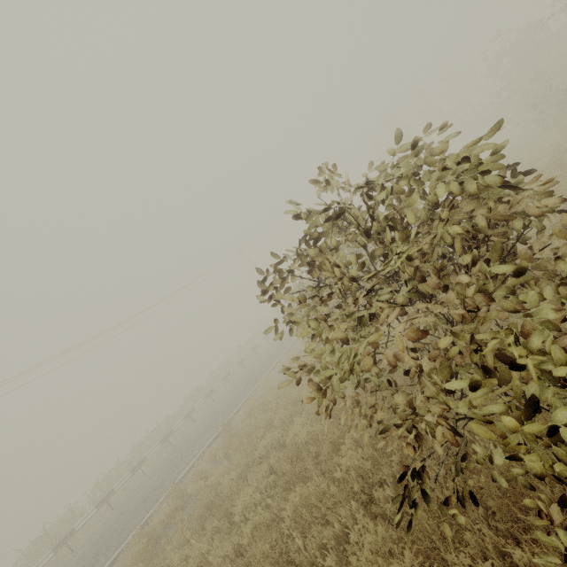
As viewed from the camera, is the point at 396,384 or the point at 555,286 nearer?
the point at 555,286

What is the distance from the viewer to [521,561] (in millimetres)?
2332

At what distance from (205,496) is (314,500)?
152 inches

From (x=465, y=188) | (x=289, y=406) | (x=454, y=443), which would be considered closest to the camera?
(x=454, y=443)

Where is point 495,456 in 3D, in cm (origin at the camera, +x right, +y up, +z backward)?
(159, -130, -212)

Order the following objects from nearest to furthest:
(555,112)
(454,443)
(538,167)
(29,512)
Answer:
(454,443), (538,167), (555,112), (29,512)

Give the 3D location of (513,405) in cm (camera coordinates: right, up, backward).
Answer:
(138, -73, -170)

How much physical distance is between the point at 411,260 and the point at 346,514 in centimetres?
367

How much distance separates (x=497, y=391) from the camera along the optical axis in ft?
5.57

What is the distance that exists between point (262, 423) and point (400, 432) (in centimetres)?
789

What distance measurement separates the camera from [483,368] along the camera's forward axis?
6.47ft

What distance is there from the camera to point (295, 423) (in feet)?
23.3

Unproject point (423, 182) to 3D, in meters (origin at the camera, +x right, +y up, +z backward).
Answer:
(1.18, 0.86, -2.39)

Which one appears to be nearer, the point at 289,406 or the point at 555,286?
the point at 555,286

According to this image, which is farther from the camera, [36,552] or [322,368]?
[36,552]

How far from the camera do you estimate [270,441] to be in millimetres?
7273

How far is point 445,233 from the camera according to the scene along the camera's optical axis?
2207 mm

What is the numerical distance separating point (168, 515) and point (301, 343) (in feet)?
21.1

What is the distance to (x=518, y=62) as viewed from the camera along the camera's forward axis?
917 inches
